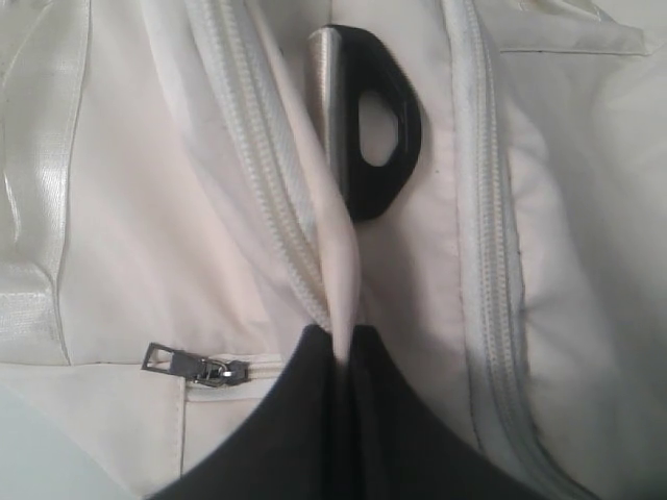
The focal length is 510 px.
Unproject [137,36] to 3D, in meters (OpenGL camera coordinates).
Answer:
(-0.087, 0.086, -0.232)

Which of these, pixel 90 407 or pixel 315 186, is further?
pixel 90 407

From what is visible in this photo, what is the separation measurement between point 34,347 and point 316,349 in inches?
6.11

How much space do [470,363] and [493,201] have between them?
4.0cm

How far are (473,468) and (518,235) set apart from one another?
0.08 metres

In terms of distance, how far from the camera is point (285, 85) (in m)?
0.11

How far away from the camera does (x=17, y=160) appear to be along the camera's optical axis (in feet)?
0.68

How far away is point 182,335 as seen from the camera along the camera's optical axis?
0.20 m

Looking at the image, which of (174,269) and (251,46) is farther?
(174,269)

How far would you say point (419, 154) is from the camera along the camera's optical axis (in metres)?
0.13

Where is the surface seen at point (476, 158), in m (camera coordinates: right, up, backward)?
(0.036, 0.017, -0.127)

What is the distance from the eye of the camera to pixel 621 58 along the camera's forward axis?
0.33 metres

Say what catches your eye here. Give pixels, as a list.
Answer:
- black ring (385,129)

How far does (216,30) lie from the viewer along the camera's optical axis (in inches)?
4.17

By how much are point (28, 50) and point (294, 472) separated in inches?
8.79

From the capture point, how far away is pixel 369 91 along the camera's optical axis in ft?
0.45

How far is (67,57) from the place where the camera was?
0.729ft
